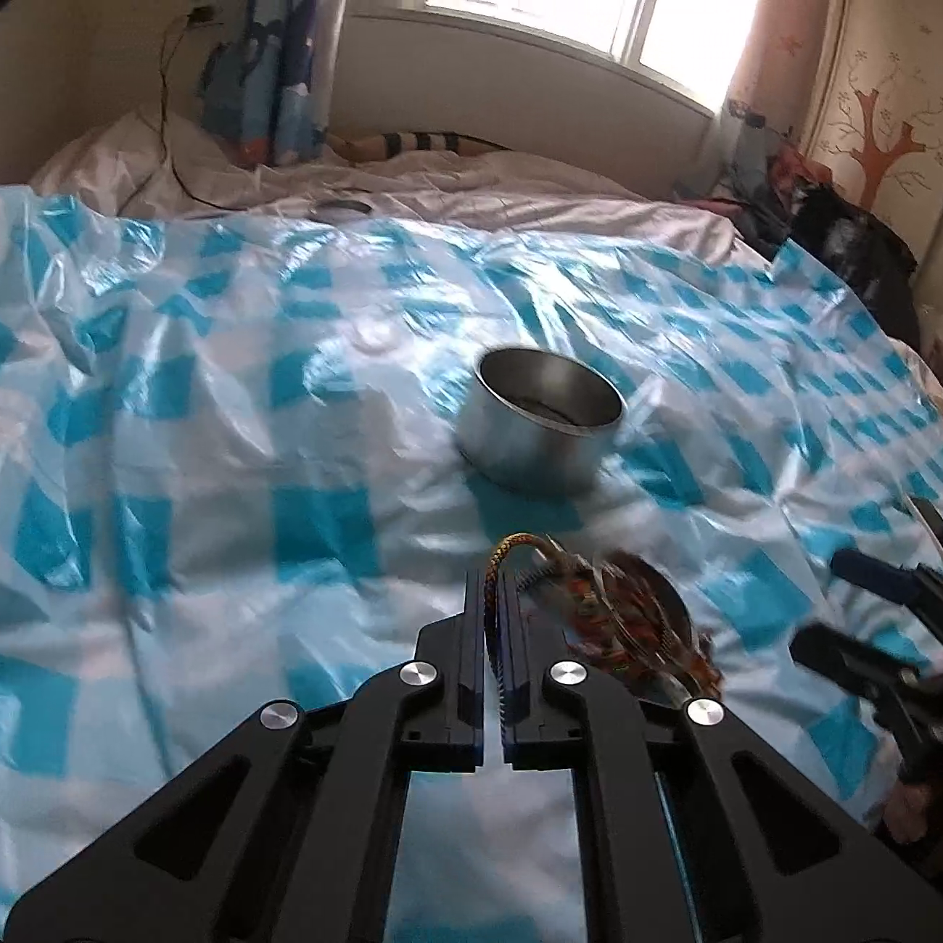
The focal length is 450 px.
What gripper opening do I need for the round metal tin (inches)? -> 3.4 in
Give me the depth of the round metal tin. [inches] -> 9.2 in
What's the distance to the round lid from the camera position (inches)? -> 23.2 in
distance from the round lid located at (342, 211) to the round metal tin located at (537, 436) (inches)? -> 22.9 in
